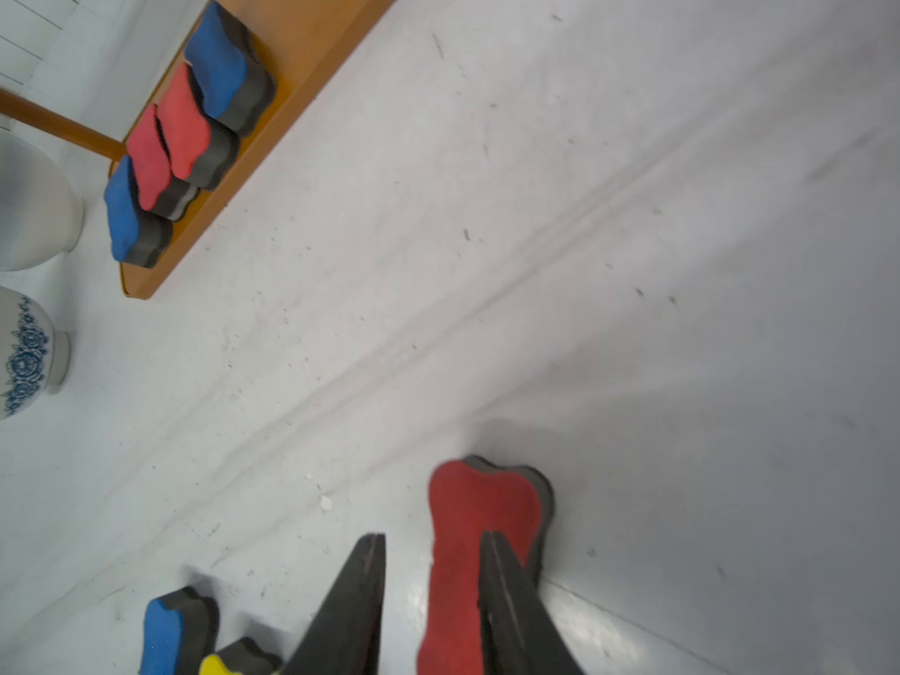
Q: Tell me how to nudge the arm so it's aiming right at the white bowl near x=19, y=221.
(A) 354 millimetres to the right; 28 millimetres down (B) 354 millimetres to the right; 28 millimetres up (C) 354 millimetres to the left; 28 millimetres down (D) 354 millimetres to the left; 28 millimetres up
A: D
Q: Operator question: is the patterned bowl near x=12, y=355 on the right of the gripper?
(A) No (B) Yes
A: A
